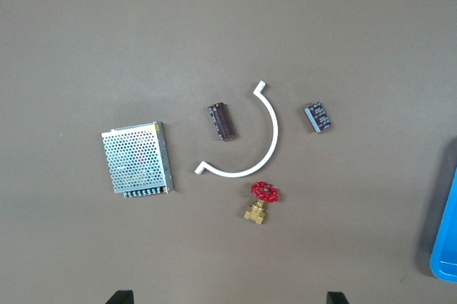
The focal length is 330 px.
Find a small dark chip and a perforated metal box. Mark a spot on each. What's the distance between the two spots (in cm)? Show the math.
Small dark chip: at (316, 113), depth ≈ 54.7 cm
Perforated metal box: at (136, 154), depth ≈ 57.1 cm
Offset in the image plane ≈ 31.8 cm
Depth offset = 57.1 - 54.7 = 2.4 cm
Total distance = √(offset in the image plane² + depth offset²) = √(31.8² + 2.4²) = 31.9 cm
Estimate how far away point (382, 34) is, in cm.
54.4
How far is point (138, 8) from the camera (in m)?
0.564
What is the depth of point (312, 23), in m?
0.549
